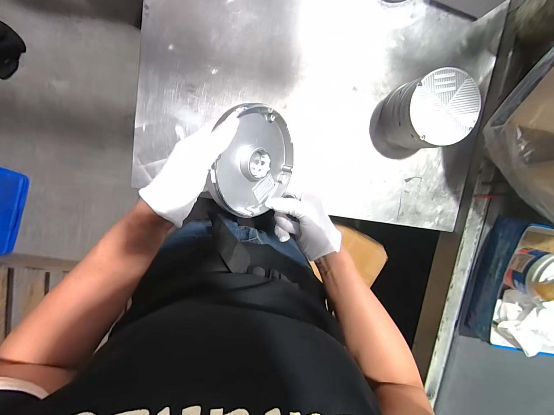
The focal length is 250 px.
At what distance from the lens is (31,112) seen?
1171 millimetres

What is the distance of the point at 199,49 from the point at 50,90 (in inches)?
45.06

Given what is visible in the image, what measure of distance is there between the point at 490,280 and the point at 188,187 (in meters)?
0.754

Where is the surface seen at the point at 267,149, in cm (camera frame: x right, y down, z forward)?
(-1.3, -8.1, 34.4)

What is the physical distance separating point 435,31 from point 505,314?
733 mm

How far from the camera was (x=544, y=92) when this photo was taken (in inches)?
18.00

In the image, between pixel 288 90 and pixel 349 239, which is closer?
pixel 288 90

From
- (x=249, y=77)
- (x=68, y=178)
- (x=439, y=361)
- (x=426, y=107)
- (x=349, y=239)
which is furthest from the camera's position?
(x=68, y=178)

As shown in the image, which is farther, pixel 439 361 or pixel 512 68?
pixel 439 361

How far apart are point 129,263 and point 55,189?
1420mm

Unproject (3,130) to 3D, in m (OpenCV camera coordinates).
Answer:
(-1.339, -0.380, 1.222)

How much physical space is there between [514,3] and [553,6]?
0.149 m

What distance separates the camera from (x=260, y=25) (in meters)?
0.545

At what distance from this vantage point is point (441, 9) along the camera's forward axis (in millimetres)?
589

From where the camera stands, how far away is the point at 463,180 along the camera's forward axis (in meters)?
0.652

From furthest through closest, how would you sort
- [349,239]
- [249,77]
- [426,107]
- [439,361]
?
1. [349,239]
2. [439,361]
3. [249,77]
4. [426,107]

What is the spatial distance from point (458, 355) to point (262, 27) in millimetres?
974

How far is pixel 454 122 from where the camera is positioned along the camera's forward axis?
0.495 m

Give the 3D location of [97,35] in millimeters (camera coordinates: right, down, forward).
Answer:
(-902, -866, 1258)

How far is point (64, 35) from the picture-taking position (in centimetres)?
120.8

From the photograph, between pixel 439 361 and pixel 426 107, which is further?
pixel 439 361

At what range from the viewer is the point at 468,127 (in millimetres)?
499

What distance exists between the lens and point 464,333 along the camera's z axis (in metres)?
0.678
